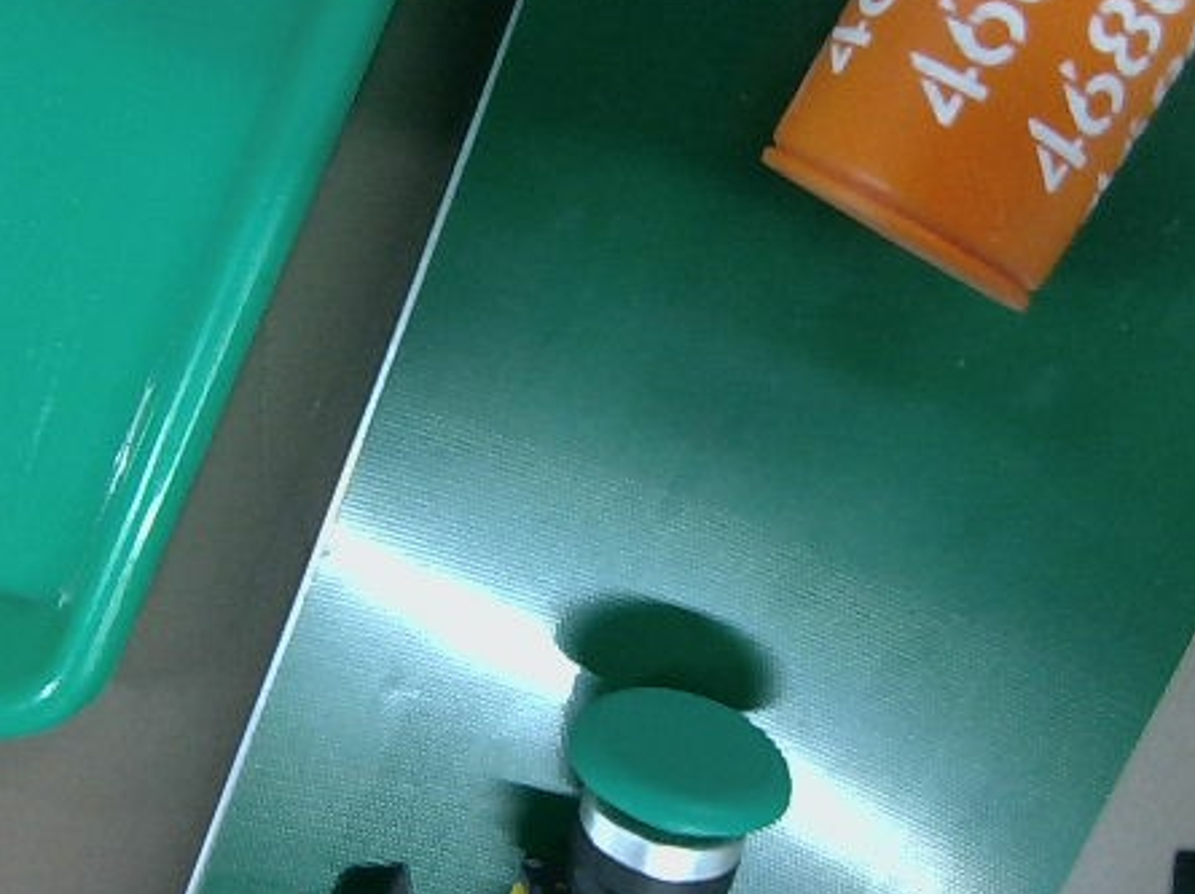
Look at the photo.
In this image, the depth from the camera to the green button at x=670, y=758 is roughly 0.207 metres.
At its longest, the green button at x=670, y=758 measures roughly 0.037 metres.
